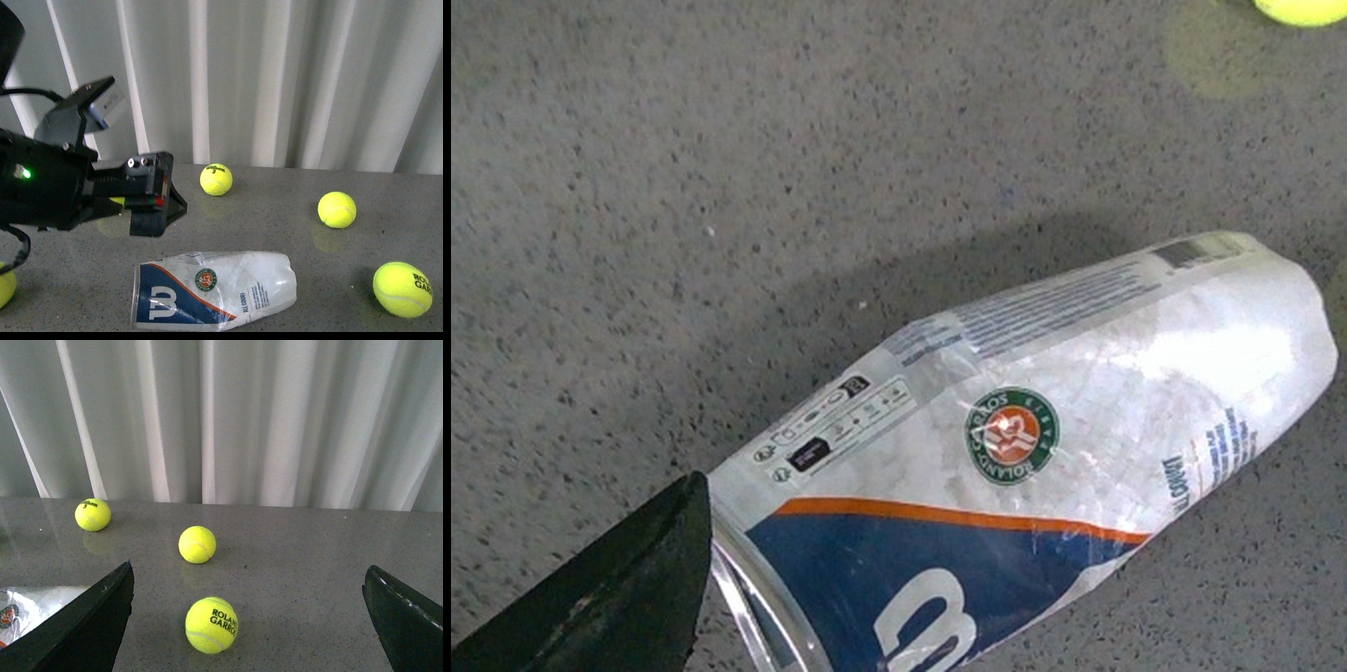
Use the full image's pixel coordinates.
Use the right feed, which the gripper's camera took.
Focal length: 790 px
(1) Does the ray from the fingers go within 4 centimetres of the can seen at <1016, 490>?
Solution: No.
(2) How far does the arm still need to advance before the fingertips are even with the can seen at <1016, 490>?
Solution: Around 80 millimetres.
